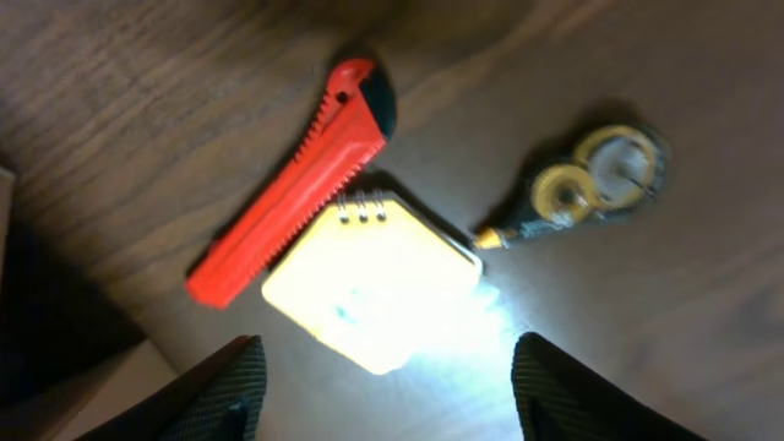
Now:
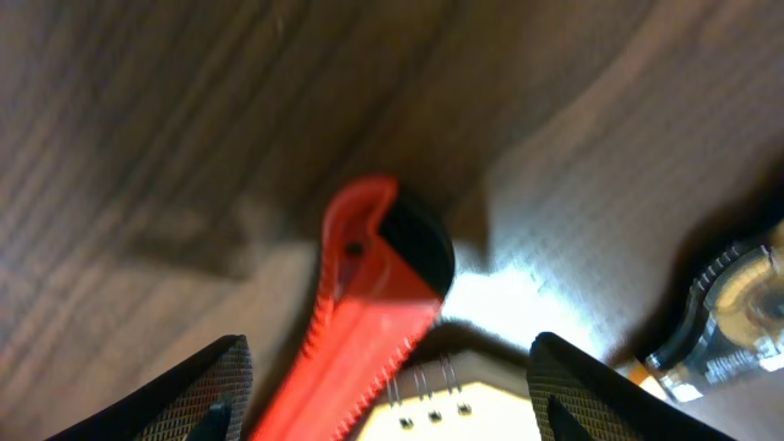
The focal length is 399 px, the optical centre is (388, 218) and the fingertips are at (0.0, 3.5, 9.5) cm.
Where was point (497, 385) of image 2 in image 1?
[404, 207]
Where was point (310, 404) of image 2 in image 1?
[290, 193]
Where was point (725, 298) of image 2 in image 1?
[539, 185]
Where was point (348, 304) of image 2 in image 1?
[330, 131]
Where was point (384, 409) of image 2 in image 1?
[334, 208]
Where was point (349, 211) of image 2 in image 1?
[346, 74]
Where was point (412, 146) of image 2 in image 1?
[387, 54]
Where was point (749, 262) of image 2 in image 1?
[554, 167]
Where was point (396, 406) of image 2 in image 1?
[341, 208]
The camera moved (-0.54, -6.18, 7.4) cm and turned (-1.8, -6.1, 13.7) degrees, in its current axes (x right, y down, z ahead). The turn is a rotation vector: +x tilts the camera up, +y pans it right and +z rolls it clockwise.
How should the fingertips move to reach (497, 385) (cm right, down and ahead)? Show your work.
Same point in image 1: (404, 207)
Lens distortion: small
With the camera's turn undone = (404, 207) rotated by (1.8, 6.1, -13.7) degrees = (442, 186)
Shift in y = 186 − 385 = -199 px
Pixels from centre = 186 − 218 = -32 px
Depth = (focal length × move down − pixels from centre × move ahead) ÷ shift = (399 × (-6.18) − (-32) × 7.4) ÷ (-199) = (-2465.82 − (-236.8)) ÷ (-199) = -2229.02 ÷ (-199) = 11.2 cm
Right of the camera = (x − centre x) × depth ÷ focal length = (497 − 388) × 11.2 ÷ 399 = 3.1 cm
Down from the camera = (y − centre y) × depth ÷ focal length = (385 − 218) × 11.2 ÷ 399 = 4.7 cm
Offset = (right, down, depth) − fingertips = (3.1, 4.7, 11.2) − (0.0, 3.5, 9.5) = (3.1, 1.2, 1.7) cm
Would the fingertips close on that exact spot? no
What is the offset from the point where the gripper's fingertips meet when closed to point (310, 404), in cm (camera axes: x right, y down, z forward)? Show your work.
Same point in image 1: (290, 193)
Lens distortion: small
With the camera's turn undone = (290, 193) rotated by (1.8, 6.1, -13.7) degrees = (329, 200)
Shift in y = 200 − 404 = -204 px
Pixels from centre = 200 − 218 = -18 px
Depth = (focal length × move down − pixels from centre × move ahead) ÷ shift = (399 × (-6.18) − (-18) × 7.4) ÷ (-204) = (-2465.82 − (-133.2)) ÷ (-204) = -2332.62 ÷ (-204) = 11.4 cm
Right of the camera = (x − centre x) × depth ÷ focal length = (310 − 388) × 11.4 ÷ 399 = -2.2 cm
Down from the camera = (y − centre y) × depth ÷ focal length = (404 − 218) × 11.4 ÷ 399 = 5.3 cm
Offset = (right, down, depth) − fingertips = (-2.2, 5.3, 11.4) − (0.0, 3.5, 9.5) = (-2.2, 1.8, 1.9) cm
Would the fingertips close on that exact spot? no
